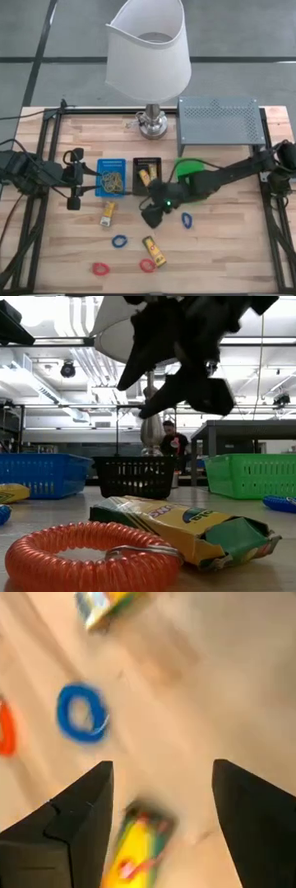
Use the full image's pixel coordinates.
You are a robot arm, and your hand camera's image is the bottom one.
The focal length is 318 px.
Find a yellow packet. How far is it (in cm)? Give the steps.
Pixel: (134, 847)
Edge pixels: (115, 849), (159, 863)
Apparent span = √((159 − 115)² + (863 − 849)²) = 46 px
Real span ≈ 3.2 cm
Depth = focal length × real span / apparent span = 318 × 3.2 / 46 = 22.1 cm
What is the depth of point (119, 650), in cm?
24.5
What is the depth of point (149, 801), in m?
0.228
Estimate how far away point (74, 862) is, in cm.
6.3
